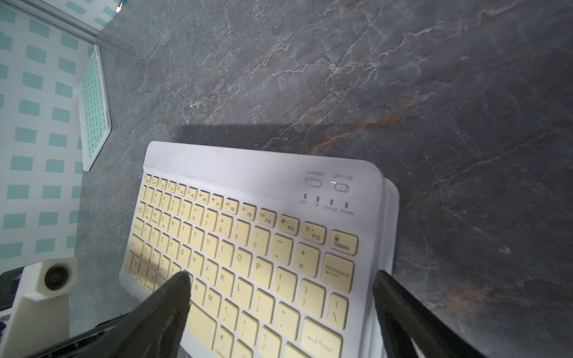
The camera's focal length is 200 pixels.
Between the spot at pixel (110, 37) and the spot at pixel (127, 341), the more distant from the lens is the spot at pixel (110, 37).
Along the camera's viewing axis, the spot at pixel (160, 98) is 12 in out.
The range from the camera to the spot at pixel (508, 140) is 4 in.
